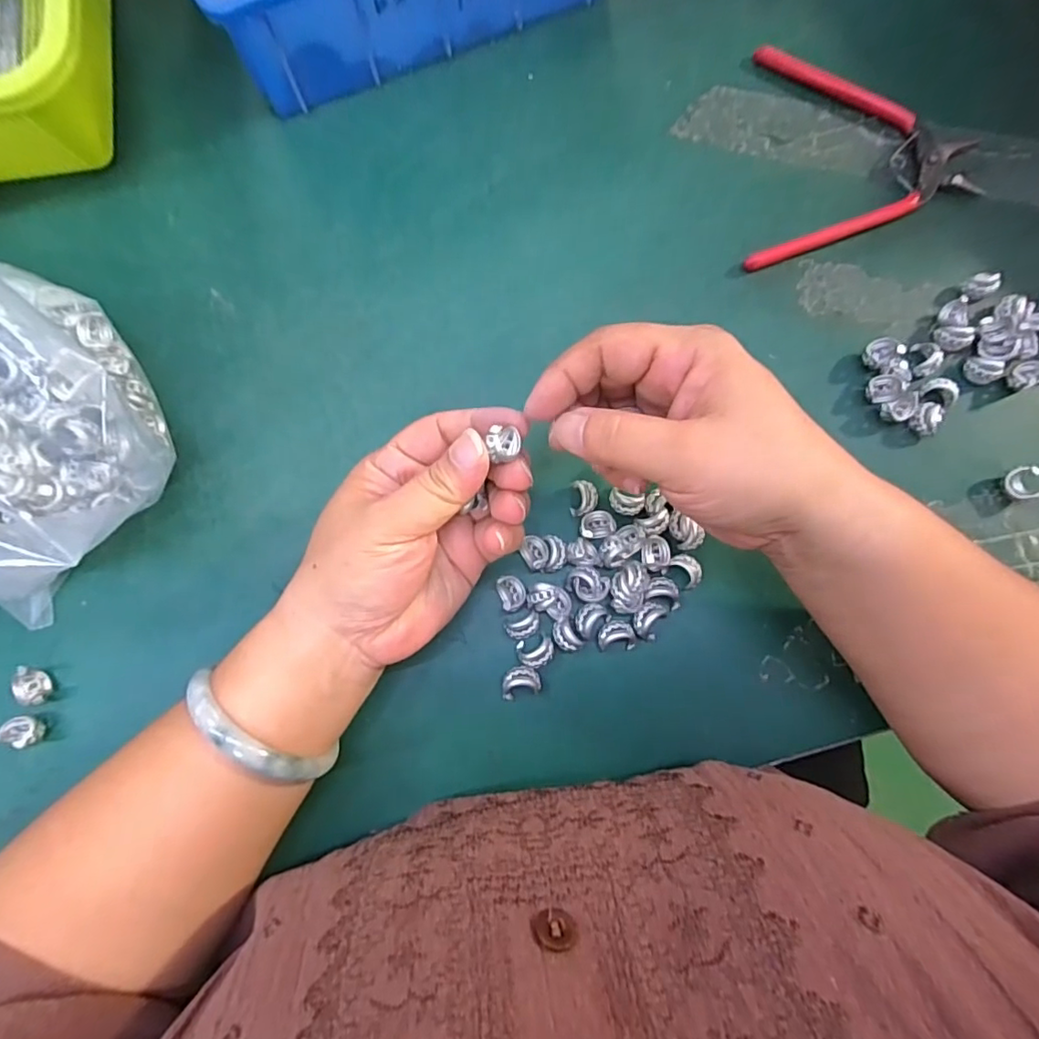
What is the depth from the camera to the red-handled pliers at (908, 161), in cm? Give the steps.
Opposite edges: (755, 50), (982, 192)
Real size across the view ≈ 15.3 cm
Apparent size = √((982 − 755)² + (192 − 50)²) = 268 px
Focal length ≈ 570 px
Depth = focal length × real size / apparent size = 570 × 15.3 / 268 = 32.5 cm
